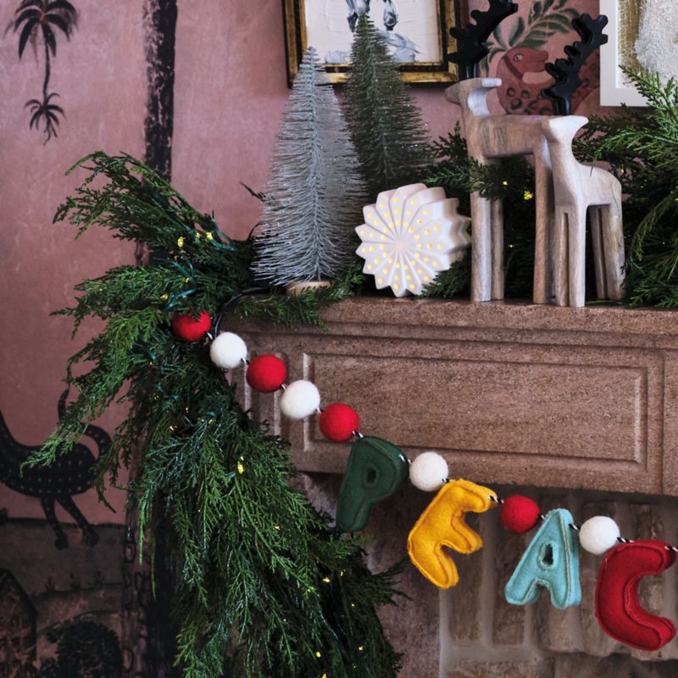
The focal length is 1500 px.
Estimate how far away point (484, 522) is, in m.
1.817
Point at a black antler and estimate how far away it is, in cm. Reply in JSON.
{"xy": [574, 62], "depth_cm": 151.6}
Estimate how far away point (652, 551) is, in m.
1.460
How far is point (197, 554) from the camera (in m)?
1.548
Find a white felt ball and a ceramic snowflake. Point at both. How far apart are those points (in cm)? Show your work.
White felt ball: at (598, 534), depth ≈ 149.2 cm
Ceramic snowflake: at (411, 237), depth ≈ 158.6 cm
Difference in the image plane ≈ 35.2 cm
Depth difference = 158.6 − 149.2 = 9.4 cm
Distance = √(difference in the image plane² + depth difference²) = √(35.2² + 9.4²) = 36.4 cm
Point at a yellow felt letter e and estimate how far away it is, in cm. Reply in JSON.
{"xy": [447, 530], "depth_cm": 156.7}
